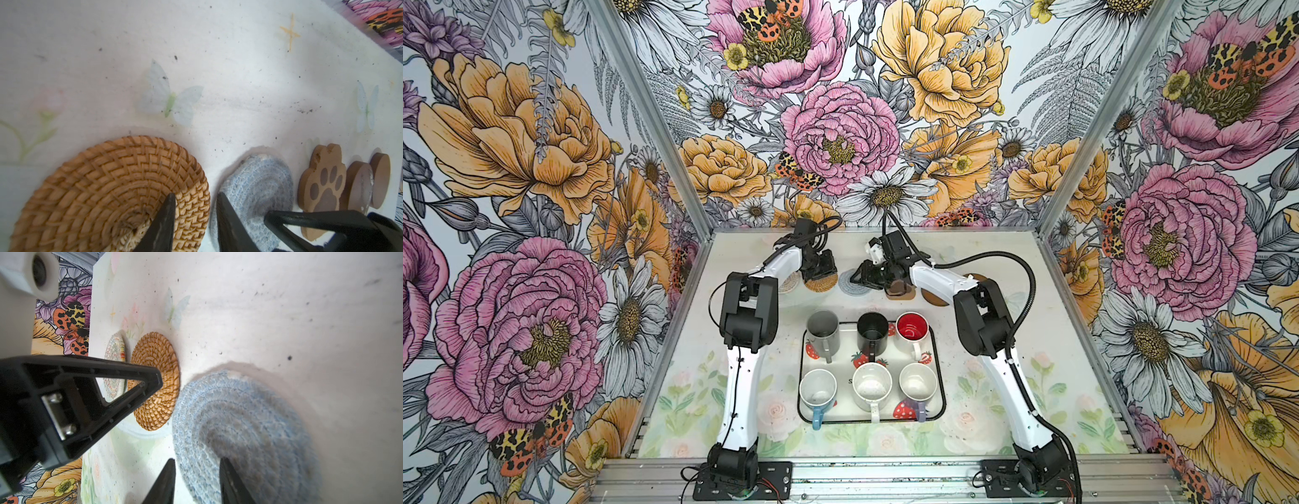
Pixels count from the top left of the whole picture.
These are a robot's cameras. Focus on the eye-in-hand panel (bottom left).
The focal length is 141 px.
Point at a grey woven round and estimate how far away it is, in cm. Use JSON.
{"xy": [251, 426], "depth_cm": 8.5}
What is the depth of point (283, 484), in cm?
7.4
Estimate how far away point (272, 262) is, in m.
0.083
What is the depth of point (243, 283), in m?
0.095
